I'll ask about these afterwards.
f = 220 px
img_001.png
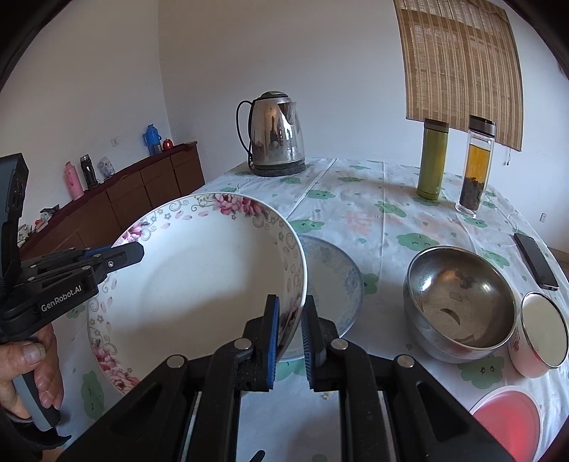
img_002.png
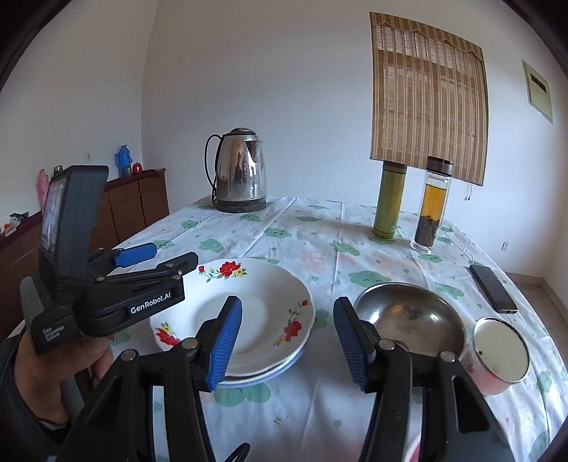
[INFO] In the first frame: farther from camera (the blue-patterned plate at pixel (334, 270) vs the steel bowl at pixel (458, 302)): the blue-patterned plate
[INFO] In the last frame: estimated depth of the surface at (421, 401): 14.2 centimeters
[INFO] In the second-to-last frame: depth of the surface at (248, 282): 15.6 centimeters
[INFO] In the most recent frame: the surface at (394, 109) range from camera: 137.8 centimeters
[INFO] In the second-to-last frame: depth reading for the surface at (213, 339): 13.3 centimeters
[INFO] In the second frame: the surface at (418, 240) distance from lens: 43.7 centimeters
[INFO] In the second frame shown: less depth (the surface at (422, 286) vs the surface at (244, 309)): the surface at (244, 309)
